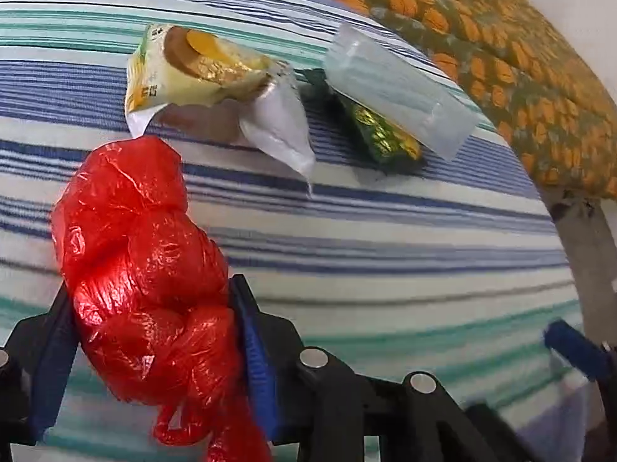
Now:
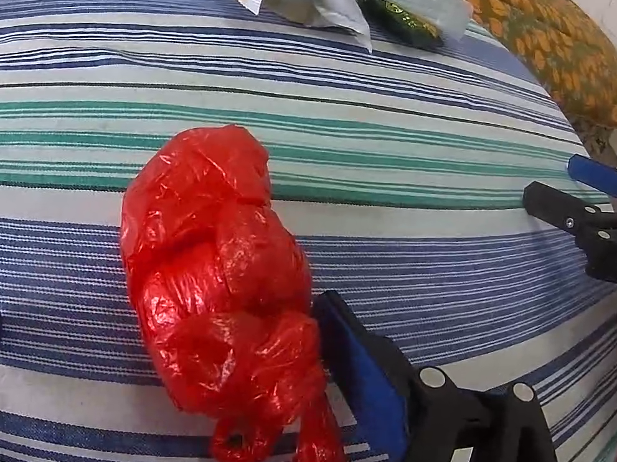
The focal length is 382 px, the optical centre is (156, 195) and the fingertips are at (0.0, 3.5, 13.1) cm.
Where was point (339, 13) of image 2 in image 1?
[275, 136]
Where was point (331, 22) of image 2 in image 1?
[261, 149]
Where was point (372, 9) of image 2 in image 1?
[336, 113]
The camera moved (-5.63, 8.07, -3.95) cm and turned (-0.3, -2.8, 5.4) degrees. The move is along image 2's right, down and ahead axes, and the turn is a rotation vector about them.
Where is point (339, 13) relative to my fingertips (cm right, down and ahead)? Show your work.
Match in image 1: (275, 136)
Lens distortion: too large to triangulate
Depth by eye ≈ 19.6 cm
Right of the camera ≈ 11.3 cm
Down from the camera ≈ -11.2 cm
Offset = (right, down, depth) - fingertips = (11.3, -11.2, 19.6) - (0.0, 3.5, 13.1) = (11.3, -14.7, 6.5) cm
Between the fingers? no
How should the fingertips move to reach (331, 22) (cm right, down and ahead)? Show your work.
Match in image 1: (261, 149)
Lens distortion: too large to triangulate
Depth by eye ≈ 19.9 cm
Right of the camera ≈ 10.8 cm
Down from the camera ≈ -10.7 cm
Offset = (right, down, depth) - fingertips = (10.8, -10.7, 19.9) - (0.0, 3.5, 13.1) = (10.8, -14.2, 6.8) cm
Between the fingers? no
